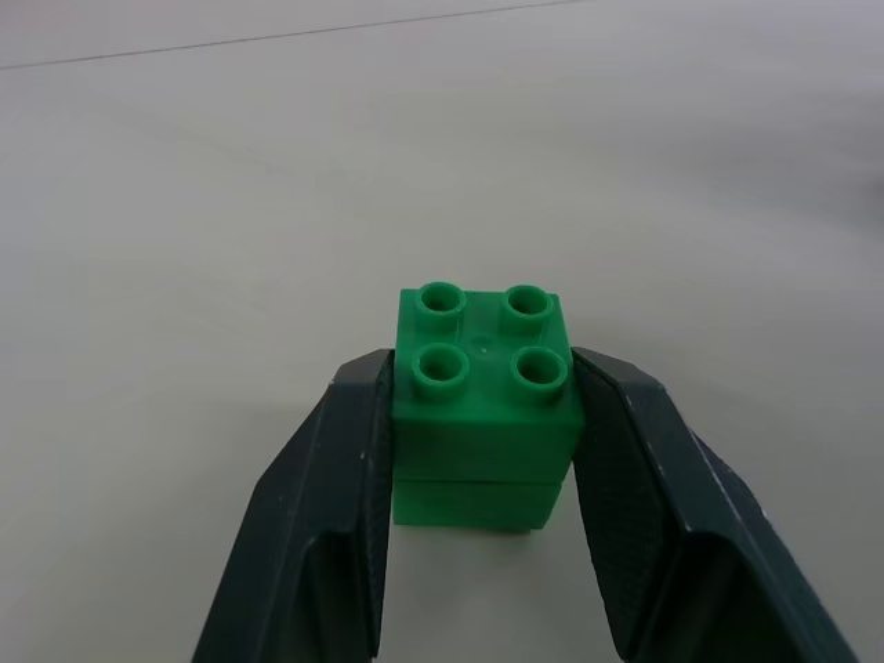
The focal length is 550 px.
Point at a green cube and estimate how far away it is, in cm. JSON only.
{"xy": [481, 399], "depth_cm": 8.8}
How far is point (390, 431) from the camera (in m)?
0.084
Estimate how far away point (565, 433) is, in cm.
8.6
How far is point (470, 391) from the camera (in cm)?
8.9
